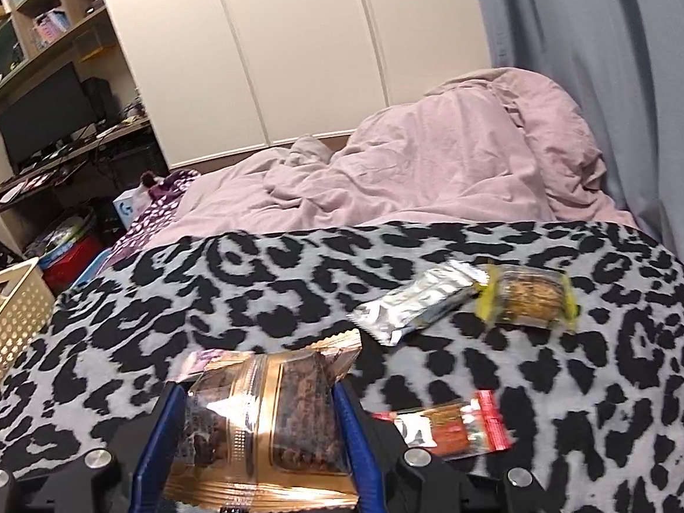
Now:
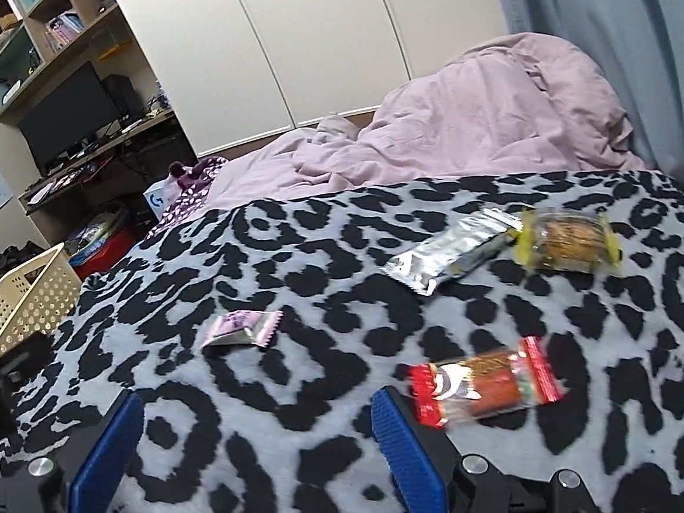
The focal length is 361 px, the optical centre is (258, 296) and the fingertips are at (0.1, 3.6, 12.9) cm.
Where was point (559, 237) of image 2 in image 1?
[521, 295]
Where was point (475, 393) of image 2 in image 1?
[430, 441]
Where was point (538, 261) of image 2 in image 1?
[498, 315]
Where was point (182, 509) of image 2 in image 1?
out of view
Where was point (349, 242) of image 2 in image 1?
[319, 285]
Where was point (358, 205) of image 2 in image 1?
[330, 246]
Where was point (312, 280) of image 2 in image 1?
[282, 321]
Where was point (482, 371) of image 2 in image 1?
[437, 422]
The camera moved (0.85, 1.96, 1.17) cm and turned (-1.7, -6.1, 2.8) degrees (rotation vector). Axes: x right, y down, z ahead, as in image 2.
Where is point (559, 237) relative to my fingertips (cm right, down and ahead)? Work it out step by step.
In image 1: (521, 295)
Lens distortion: too large to triangulate
Estimated depth ≈ 14.8 cm
Right of the camera ≈ 17.0 cm
Down from the camera ≈ -3.3 cm
From the fingertips = (right, down, depth) - fingertips = (17.0, -3.3, 14.8) - (0.1, 3.6, 12.9) = (16.9, -6.9, 1.9) cm
If I closed now, would that point be between the fingertips? no
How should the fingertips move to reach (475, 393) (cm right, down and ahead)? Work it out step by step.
In image 1: (430, 441)
Lens distortion: too large to triangulate
Estimated depth ≈ 13.0 cm
Right of the camera ≈ 9.3 cm
Down from the camera ≈ 4.1 cm
From the fingertips = (right, down, depth) - fingertips = (9.3, 4.1, 13.0) - (0.1, 3.6, 12.9) = (9.2, 0.5, 0.1) cm
If I closed now, would that point be between the fingertips? no
